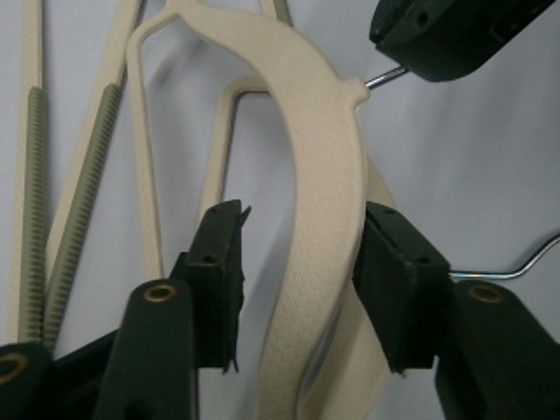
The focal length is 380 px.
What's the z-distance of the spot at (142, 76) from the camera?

Approx. 16.4 cm.

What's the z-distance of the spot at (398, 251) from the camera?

Approx. 7.6 cm.

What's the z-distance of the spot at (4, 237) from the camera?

Approx. 14.1 cm.

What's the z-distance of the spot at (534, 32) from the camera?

Approx. 15.4 cm.

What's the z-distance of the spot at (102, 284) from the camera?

Approx. 13.2 cm.

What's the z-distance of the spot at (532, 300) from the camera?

Approx. 12.0 cm.

